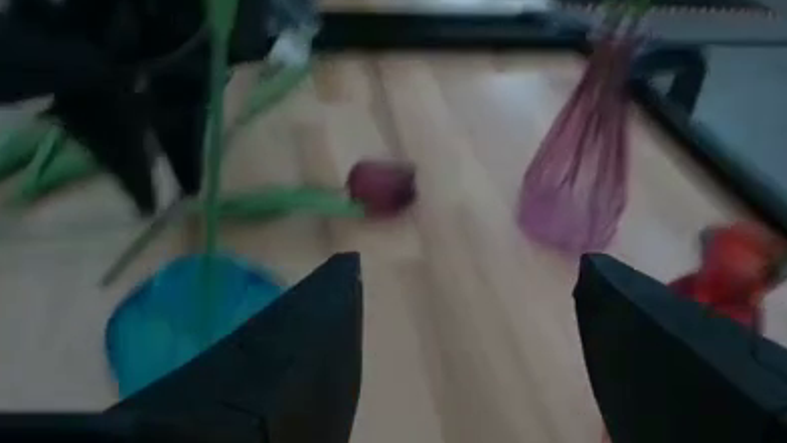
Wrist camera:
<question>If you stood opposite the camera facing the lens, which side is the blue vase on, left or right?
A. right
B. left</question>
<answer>A</answer>
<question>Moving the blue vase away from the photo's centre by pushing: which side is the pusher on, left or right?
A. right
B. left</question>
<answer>A</answer>
